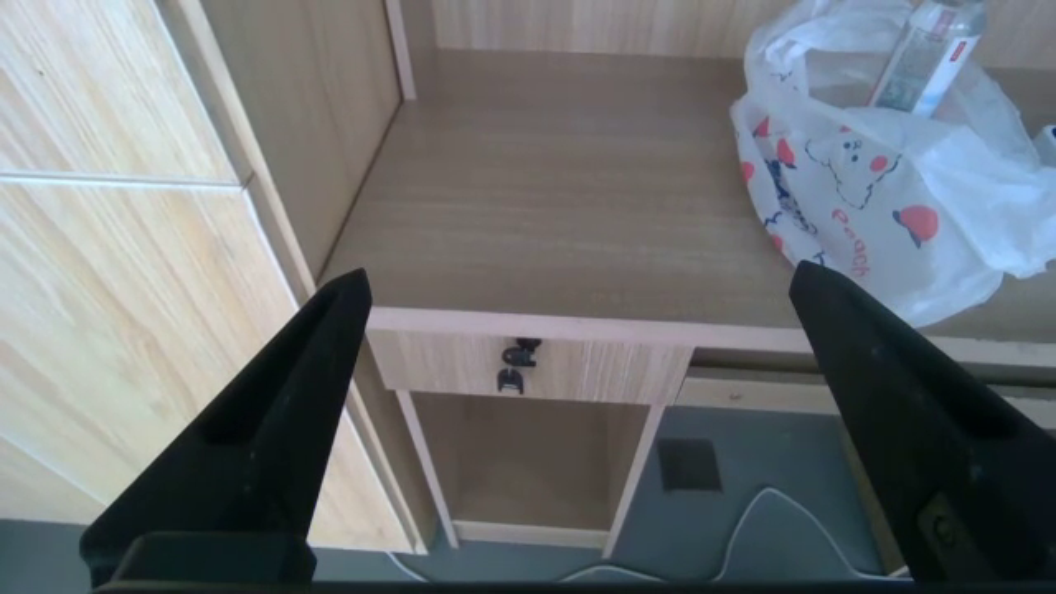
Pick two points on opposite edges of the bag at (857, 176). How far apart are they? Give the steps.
Actual size ~ 23.4 cm
Endpoints: (770, 234), (997, 86)
Apparent size = sqrt((997 - 770)**2 + (234 - 86)**2) = 271 px
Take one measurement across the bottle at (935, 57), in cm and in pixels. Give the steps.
Actual size ~ 5.2 cm
Endpoints: (900, 39), (959, 69)
Apparent size = sqrt((959 - 900)**2 + (69 - 39)**2) = 66 px
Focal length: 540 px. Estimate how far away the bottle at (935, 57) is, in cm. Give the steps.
Distance = focal length * actual size / apparent size = 540 * 5.2 / 66 = 42.5 cm
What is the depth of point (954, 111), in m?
0.466
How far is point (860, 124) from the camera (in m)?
0.379
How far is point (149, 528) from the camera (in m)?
0.068
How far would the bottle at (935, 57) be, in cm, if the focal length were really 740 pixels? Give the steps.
Distance = focal length * actual size / apparent size = 740 * 5.2 / 66 = 58.3 cm
